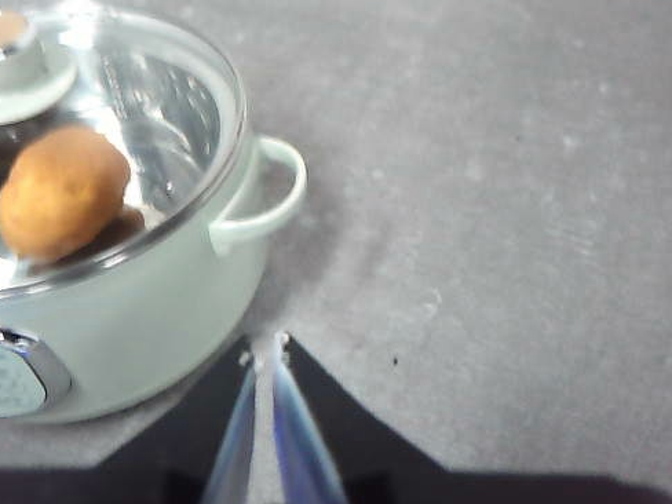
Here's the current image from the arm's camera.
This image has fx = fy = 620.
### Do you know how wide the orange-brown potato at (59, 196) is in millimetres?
Around 86 mm, I'd say.

